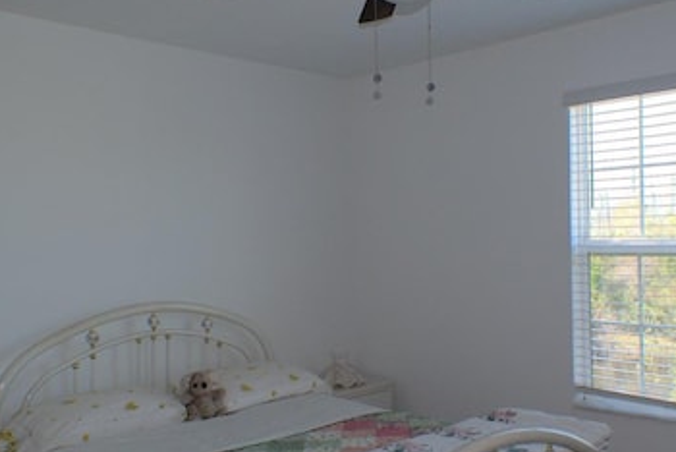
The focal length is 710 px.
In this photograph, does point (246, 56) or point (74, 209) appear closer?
point (74, 209)

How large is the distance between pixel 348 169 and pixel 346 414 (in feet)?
6.39

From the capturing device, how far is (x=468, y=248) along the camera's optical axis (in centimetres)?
405

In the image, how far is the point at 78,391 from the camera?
340 cm

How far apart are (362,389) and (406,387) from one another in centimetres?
37

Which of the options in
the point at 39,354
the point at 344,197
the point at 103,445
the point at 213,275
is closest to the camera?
the point at 103,445

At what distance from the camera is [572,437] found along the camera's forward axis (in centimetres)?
217

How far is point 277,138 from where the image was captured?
4361 millimetres

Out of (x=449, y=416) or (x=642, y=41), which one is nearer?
(x=642, y=41)

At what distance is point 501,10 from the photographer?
3.30m

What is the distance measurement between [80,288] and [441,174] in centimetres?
208

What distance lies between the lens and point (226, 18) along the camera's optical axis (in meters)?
3.40

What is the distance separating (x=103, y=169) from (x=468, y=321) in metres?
2.14

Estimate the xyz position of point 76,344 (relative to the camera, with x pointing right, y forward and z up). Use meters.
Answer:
(-1.25, 3.43, -0.57)

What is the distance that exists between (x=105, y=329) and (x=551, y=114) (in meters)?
2.51

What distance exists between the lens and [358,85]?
4664 mm

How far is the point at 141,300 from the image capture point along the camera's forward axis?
146 inches

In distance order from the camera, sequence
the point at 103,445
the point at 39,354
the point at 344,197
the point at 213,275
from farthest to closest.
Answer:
the point at 344,197
the point at 213,275
the point at 39,354
the point at 103,445

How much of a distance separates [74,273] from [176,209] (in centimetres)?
64

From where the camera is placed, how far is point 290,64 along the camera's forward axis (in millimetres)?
4311

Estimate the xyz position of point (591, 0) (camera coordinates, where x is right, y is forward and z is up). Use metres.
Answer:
(1.14, 3.17, 1.01)

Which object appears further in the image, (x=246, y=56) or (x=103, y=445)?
(x=246, y=56)

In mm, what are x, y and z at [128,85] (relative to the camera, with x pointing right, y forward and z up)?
(-1070, 3709, 714)
